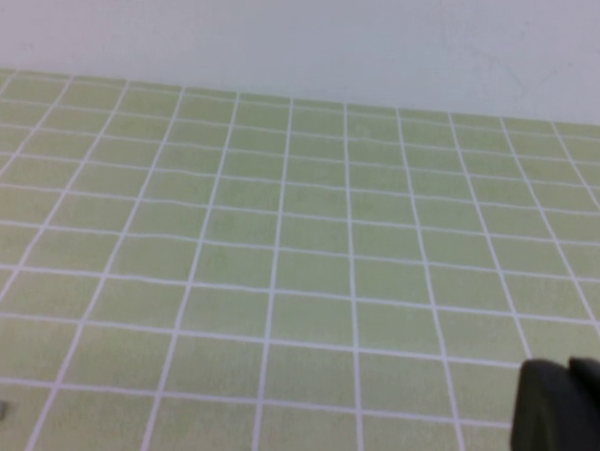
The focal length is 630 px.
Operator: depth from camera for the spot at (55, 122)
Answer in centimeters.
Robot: 50.7
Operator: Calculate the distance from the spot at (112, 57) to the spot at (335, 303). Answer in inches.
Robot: 13.6
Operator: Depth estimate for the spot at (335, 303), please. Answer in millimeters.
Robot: 388
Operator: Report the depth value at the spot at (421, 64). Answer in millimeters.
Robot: 584
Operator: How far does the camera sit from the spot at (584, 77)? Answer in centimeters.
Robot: 59.1
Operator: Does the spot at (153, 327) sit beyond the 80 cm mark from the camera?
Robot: nope
